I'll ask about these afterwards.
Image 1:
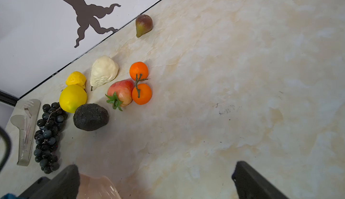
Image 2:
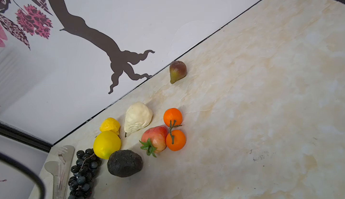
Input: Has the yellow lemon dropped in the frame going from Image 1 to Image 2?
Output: yes
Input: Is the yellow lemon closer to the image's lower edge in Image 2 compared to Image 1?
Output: yes
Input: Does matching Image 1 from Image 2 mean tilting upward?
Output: no
